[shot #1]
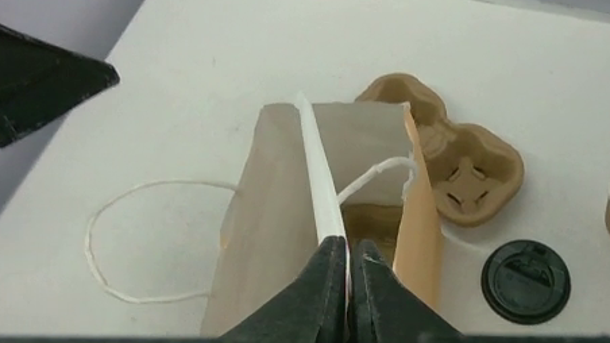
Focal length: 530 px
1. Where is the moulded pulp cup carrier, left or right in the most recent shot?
Right.
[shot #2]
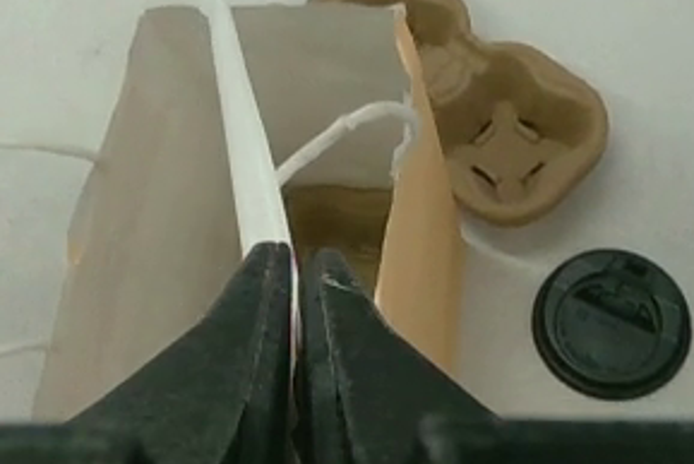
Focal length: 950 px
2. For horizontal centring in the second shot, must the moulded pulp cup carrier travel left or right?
Left.
